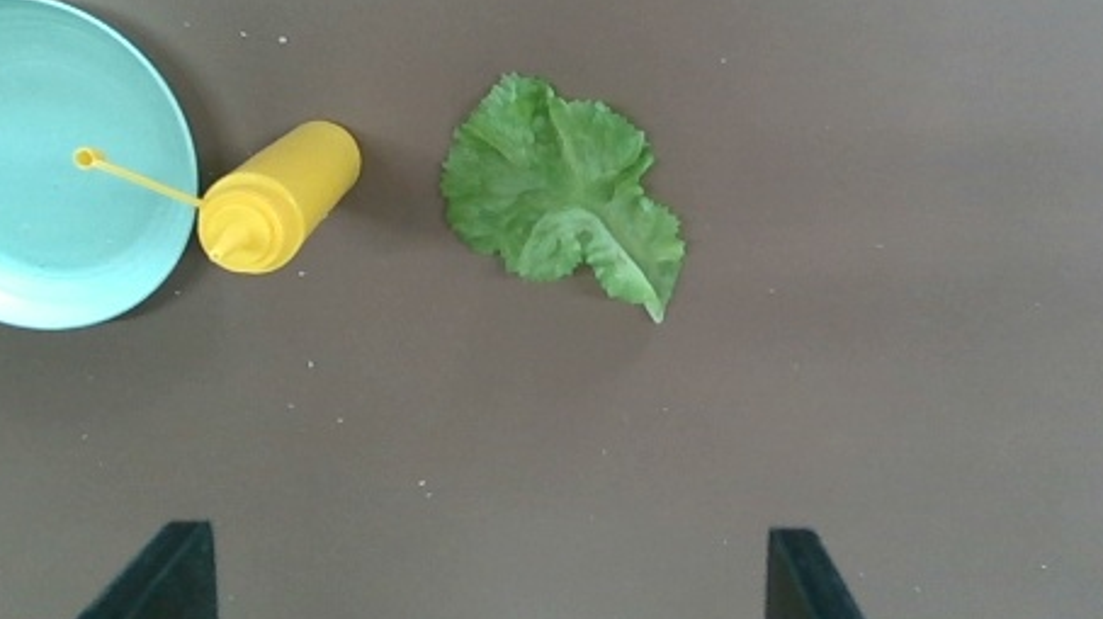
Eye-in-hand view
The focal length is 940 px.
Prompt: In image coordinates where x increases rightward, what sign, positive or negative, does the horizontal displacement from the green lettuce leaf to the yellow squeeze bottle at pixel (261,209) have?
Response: negative

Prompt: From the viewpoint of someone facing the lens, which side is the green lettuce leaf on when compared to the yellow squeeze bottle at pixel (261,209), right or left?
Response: left

